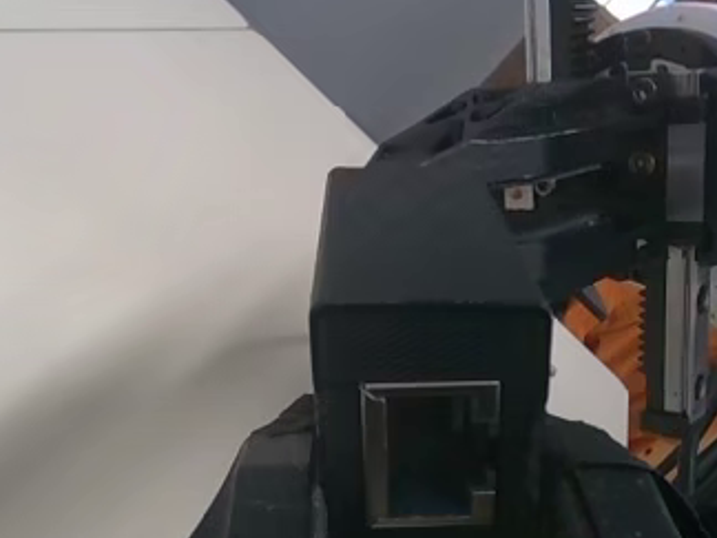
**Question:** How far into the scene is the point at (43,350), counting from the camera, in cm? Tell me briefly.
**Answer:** The camera sees the point at (43,350) at a depth of 26.5 centimetres.

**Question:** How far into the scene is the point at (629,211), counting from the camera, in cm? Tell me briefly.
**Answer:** The camera sees the point at (629,211) at a depth of 16.2 centimetres.

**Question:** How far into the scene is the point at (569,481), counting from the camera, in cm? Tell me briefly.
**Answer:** The camera sees the point at (569,481) at a depth of 7.7 centimetres.

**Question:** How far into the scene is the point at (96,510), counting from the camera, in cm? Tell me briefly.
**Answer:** The camera sees the point at (96,510) at a depth of 23.4 centimetres.

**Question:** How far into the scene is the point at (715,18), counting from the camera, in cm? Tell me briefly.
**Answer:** The camera sees the point at (715,18) at a depth of 18.7 centimetres.

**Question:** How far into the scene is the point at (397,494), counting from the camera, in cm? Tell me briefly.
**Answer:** The camera sees the point at (397,494) at a depth of 7.7 centimetres.

